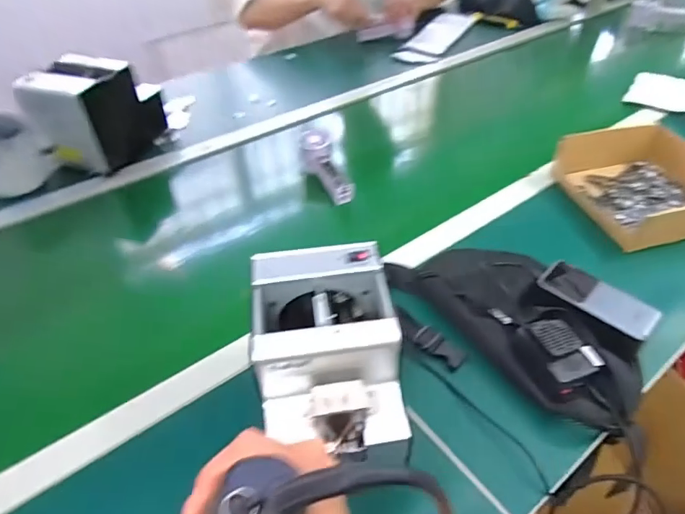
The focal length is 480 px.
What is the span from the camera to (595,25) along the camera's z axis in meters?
2.004

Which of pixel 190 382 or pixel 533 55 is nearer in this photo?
pixel 190 382

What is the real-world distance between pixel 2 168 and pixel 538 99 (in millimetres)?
2287

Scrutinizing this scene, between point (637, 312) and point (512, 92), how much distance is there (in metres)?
2.205

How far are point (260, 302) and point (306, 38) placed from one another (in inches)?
46.00

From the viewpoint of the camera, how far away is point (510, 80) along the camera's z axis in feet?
8.024

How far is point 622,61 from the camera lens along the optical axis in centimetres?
202.3

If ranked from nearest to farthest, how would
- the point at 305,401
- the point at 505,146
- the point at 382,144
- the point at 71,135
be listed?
the point at 305,401, the point at 71,135, the point at 382,144, the point at 505,146

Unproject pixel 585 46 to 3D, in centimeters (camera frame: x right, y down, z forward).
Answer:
(107.7, -92.9, 206.9)

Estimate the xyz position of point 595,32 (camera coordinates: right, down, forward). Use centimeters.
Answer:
(109.6, -97.0, 202.0)

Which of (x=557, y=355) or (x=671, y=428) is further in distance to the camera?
(x=671, y=428)

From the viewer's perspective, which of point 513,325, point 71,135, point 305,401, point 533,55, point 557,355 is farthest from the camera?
point 533,55

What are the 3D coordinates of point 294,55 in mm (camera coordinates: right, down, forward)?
(-126, -534, 1287)

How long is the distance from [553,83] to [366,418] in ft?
7.677

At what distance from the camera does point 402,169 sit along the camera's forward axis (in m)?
2.881

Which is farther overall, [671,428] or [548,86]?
[548,86]

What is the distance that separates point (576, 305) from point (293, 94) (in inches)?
40.25

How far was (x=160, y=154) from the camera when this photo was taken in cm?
96.2

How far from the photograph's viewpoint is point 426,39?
1.317 metres

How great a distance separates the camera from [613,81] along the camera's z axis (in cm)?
207.4

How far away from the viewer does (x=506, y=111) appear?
2.524 metres

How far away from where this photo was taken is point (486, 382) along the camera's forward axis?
536 mm

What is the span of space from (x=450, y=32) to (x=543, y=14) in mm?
333
